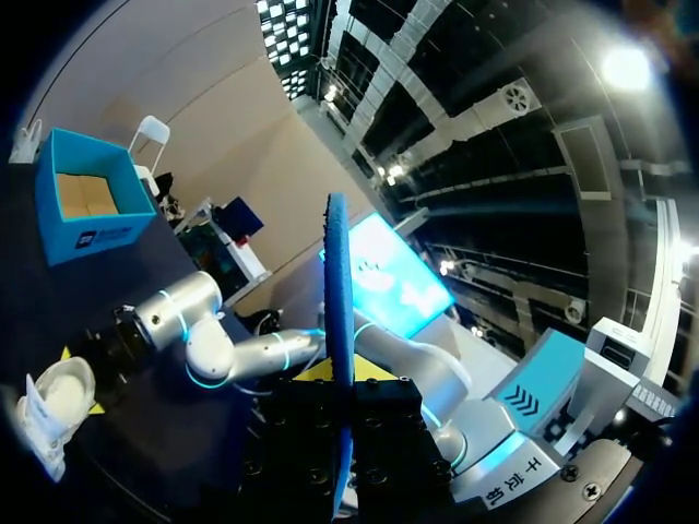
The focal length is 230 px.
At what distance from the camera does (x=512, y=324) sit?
5660 millimetres

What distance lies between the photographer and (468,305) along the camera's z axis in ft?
23.050

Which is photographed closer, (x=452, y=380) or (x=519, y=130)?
(x=452, y=380)

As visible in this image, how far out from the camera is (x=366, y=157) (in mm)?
7084

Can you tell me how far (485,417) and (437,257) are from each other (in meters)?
7.531

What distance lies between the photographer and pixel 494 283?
5.715 meters

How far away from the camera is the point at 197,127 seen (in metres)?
1.650

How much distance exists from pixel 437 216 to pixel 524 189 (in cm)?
308.6

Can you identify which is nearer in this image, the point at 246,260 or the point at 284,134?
the point at 246,260

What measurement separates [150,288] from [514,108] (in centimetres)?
496.6

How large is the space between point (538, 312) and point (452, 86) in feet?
19.165

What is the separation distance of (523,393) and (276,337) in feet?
6.858

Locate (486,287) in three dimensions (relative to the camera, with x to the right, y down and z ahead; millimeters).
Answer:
(4229, 629, 6120)

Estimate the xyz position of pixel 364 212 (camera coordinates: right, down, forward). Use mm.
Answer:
(162, -536, 2222)

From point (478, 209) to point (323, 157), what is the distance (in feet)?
14.873

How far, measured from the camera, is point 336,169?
217.5 centimetres

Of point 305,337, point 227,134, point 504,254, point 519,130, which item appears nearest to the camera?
point 305,337

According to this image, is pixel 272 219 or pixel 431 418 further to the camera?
pixel 272 219

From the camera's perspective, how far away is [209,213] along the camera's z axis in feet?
4.794

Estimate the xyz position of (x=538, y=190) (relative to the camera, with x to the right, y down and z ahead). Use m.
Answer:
(3.824, -1.531, 3.244)

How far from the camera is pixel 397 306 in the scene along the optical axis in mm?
1644

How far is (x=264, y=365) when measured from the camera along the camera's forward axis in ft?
1.514

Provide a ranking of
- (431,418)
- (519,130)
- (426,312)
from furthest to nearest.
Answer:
(519,130) → (426,312) → (431,418)
